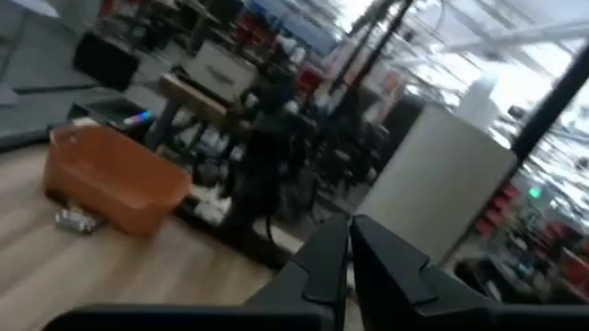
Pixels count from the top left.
Q: What distance is there between the spot at pixel (444, 296) and the spot at pixel (527, 298) in m? Just the number.
A: 0.89
Q: Please determine how far apart the spot at pixel (562, 177) and the spot at pixel (448, 45) are. Use m. Just the number.
A: 2.00
Q: How far off is the spot at pixel (448, 45) from whoever took this picture in m? Just the number.
A: 4.00
